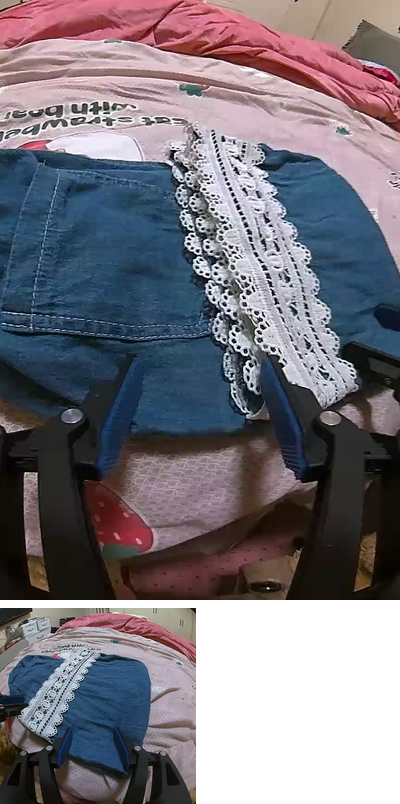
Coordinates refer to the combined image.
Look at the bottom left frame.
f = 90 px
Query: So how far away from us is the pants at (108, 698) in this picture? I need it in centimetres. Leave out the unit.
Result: 13.1
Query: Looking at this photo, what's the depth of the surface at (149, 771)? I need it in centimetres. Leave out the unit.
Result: 8.2
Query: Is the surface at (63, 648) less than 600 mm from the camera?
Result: yes
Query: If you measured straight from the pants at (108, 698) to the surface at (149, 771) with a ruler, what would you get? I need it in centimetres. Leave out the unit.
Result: 11.7
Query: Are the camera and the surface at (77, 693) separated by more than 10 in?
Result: no
